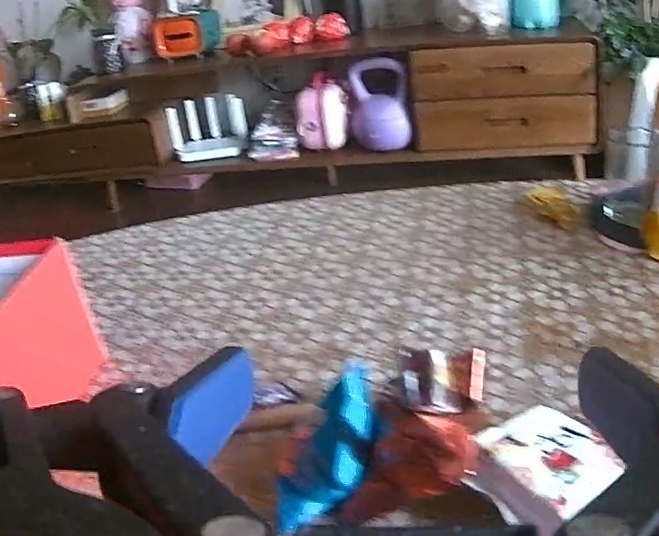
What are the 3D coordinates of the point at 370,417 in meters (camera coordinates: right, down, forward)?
(0.019, 0.073, 0.295)

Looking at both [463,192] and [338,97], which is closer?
[463,192]

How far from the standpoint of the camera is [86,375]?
43.8cm

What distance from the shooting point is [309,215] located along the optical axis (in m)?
0.643

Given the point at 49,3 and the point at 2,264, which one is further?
the point at 49,3

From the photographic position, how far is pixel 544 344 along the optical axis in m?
0.399

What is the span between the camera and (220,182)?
2146 mm

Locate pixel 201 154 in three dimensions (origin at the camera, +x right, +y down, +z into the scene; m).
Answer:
(-0.413, -0.350, 1.907)

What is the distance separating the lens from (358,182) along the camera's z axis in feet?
6.279

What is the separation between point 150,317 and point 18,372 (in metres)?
0.169

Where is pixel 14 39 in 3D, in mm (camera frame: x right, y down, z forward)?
(-1350, -902, 2205)

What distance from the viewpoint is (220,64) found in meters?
1.735

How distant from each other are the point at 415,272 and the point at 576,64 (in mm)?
1200

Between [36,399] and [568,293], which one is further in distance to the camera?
[568,293]

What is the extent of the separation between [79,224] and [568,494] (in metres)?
2.057

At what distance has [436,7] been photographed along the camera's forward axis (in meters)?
1.754

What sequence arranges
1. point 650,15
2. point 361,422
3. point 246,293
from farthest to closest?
point 650,15 → point 246,293 → point 361,422

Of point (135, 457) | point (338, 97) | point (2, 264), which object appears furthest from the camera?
point (338, 97)

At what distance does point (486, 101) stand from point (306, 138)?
20.85 inches

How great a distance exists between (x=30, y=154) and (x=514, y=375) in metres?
2.111

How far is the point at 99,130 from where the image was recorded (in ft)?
6.283

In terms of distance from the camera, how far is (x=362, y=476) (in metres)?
0.281

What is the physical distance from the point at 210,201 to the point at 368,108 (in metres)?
0.649
